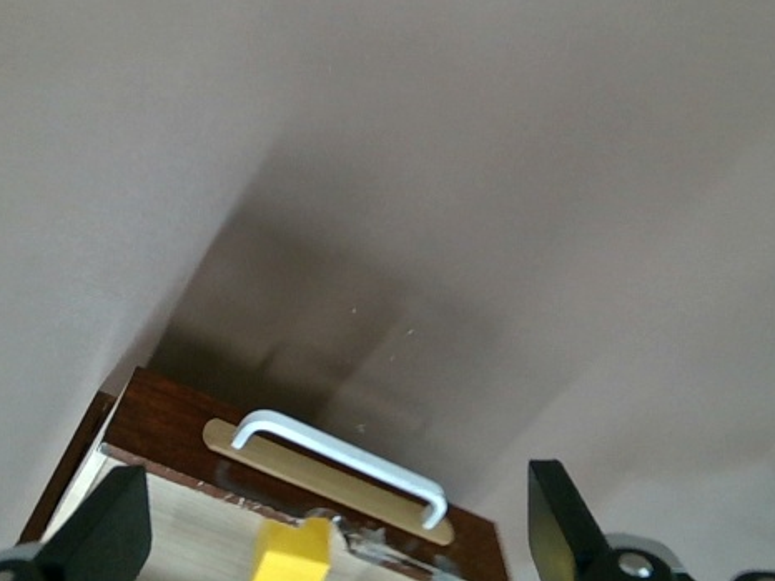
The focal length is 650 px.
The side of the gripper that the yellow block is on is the left.
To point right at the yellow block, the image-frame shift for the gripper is down.
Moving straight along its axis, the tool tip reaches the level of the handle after 27cm.
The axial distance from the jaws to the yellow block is 28cm.
